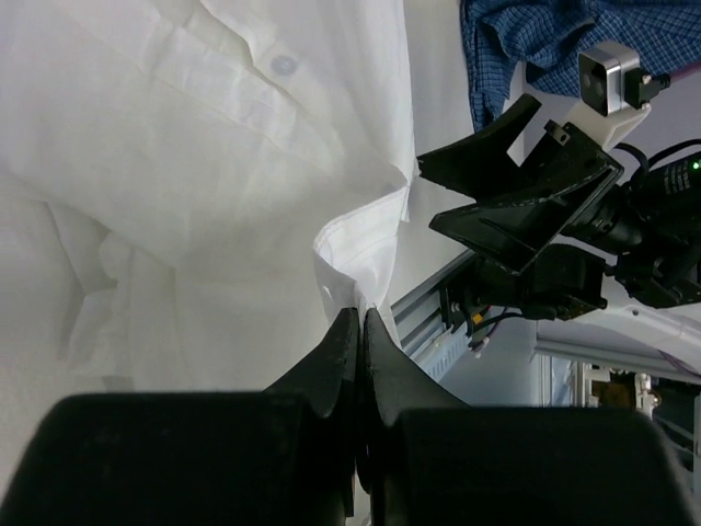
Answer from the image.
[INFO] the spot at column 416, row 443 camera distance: 1.3 in
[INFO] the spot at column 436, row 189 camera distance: 19.1 in
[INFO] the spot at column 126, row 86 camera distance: 8.2 in
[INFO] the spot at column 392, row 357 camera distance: 3.9 in
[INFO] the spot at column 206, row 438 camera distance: 1.3 in
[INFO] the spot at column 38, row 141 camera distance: 7.1 in
